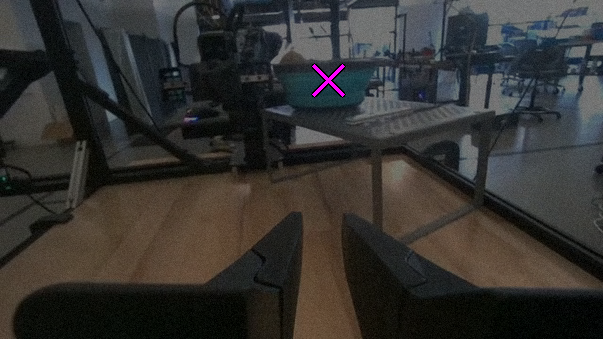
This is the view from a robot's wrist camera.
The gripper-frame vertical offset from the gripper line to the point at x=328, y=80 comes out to 0.021 m up.
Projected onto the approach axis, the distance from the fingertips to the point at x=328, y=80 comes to 0.396 m.
